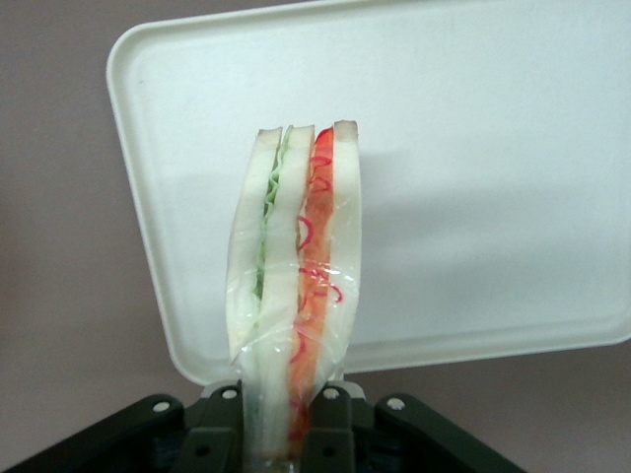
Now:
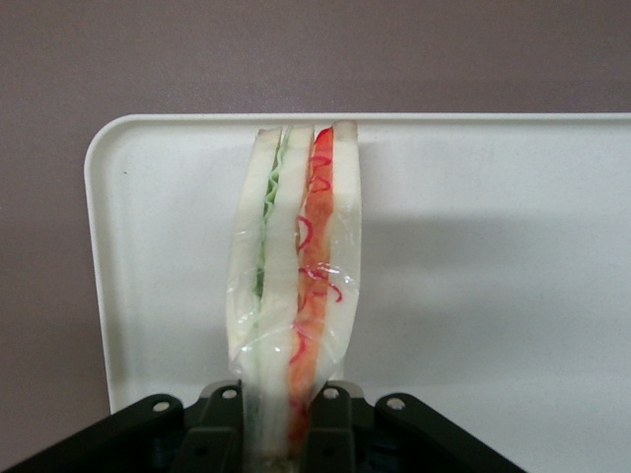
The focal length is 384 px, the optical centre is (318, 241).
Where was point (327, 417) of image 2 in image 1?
on the gripper
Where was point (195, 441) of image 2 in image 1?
on the gripper
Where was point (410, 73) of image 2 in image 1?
out of view
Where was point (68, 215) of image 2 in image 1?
[97, 127]
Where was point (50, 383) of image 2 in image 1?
[101, 282]
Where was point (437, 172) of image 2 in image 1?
[409, 48]
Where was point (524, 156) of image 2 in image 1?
[481, 23]
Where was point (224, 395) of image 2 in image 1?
on the gripper
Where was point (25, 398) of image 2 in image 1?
[82, 297]
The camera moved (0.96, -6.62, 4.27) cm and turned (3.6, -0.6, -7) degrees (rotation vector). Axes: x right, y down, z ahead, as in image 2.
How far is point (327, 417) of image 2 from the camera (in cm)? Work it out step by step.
In image 1: it moves with the camera, so can't triangulate
Estimated depth: about 10.5 cm
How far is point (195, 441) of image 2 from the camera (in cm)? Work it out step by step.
In image 1: it moves with the camera, so can't triangulate
Estimated depth: about 8.9 cm
